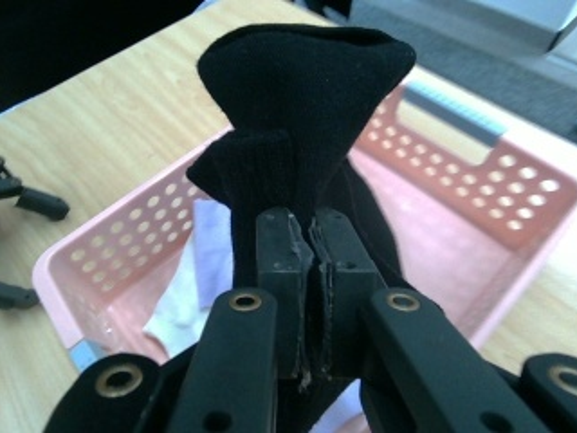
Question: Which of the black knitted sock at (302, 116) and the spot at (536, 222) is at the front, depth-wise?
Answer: black knitted sock at (302, 116)

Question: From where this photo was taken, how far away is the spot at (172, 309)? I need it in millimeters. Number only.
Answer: 289

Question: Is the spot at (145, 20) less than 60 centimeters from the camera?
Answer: no

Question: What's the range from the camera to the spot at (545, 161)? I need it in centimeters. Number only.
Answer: 26.5

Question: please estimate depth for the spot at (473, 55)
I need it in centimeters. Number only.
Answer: 143.9

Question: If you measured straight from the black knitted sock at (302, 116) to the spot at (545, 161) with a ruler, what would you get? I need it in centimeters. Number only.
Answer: 22.7

